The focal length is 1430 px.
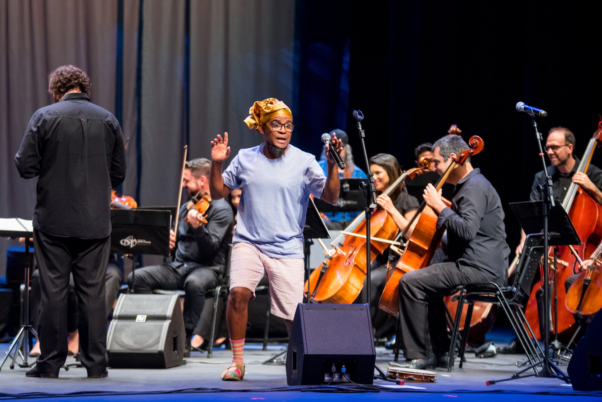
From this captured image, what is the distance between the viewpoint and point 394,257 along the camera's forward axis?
10062mm

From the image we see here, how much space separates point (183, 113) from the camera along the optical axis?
14.7 meters

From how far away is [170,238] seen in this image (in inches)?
412

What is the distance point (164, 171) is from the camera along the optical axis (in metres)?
14.5

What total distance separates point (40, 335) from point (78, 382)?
391mm

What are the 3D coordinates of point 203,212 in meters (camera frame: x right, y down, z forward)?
(-0.74, 0.09, 10.97)

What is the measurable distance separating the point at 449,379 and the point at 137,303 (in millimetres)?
2374

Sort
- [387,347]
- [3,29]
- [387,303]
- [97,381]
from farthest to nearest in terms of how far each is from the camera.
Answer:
[3,29], [387,347], [387,303], [97,381]

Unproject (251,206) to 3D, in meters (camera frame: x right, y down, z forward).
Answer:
(-0.28, 0.03, 7.91)

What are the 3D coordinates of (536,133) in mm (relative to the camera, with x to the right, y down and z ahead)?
(1319, -378, 8000)

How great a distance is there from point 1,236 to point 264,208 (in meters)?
2.11

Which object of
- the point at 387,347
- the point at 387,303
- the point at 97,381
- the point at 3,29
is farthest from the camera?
the point at 3,29

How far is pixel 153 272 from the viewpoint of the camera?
37.6 feet

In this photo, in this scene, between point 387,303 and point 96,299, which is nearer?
point 96,299

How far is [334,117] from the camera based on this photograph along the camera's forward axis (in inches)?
589

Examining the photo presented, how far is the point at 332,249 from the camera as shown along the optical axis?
10234 mm

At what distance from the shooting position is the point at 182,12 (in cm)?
1469

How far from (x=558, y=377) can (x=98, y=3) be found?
27.2 feet

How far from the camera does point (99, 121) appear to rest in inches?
313

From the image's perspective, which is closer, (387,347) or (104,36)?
(387,347)

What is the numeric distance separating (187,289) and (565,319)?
2.91 metres

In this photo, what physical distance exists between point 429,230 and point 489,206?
441 millimetres

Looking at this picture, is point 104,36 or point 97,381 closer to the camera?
point 97,381
